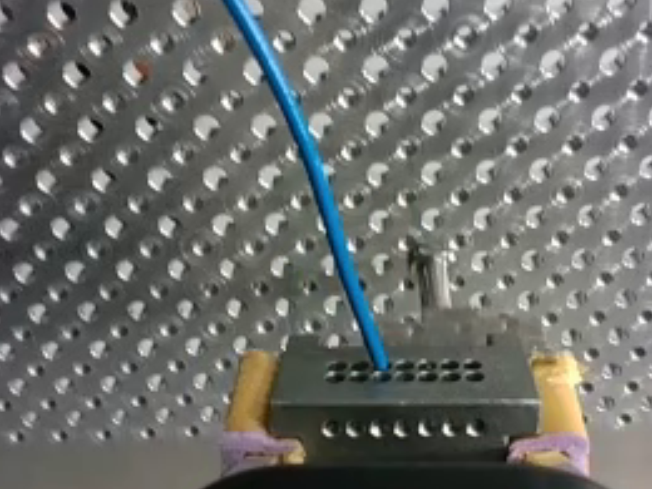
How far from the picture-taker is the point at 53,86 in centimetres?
27.8

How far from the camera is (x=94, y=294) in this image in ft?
1.063

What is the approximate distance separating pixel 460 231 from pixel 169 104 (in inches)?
4.77

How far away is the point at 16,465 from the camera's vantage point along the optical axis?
380 millimetres

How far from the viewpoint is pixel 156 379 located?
1.158ft

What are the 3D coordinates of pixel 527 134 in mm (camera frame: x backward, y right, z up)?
(-279, 76, 42)

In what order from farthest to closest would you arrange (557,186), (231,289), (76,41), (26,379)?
1. (26,379)
2. (231,289)
3. (557,186)
4. (76,41)

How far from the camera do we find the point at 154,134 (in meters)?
0.289

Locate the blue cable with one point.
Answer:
(297, 129)

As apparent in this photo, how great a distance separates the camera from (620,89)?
26.9cm

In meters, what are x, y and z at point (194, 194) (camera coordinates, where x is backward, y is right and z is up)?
(-0.299, -0.051, 0.019)

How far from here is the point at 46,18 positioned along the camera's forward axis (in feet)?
0.873

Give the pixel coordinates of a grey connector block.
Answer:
[402, 402]

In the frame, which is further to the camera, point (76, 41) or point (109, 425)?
point (109, 425)

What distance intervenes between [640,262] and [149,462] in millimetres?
250

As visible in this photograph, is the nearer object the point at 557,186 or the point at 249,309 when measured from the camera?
the point at 557,186

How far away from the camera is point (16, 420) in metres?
0.363

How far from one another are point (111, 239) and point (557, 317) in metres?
0.191

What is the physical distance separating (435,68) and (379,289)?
0.320 ft
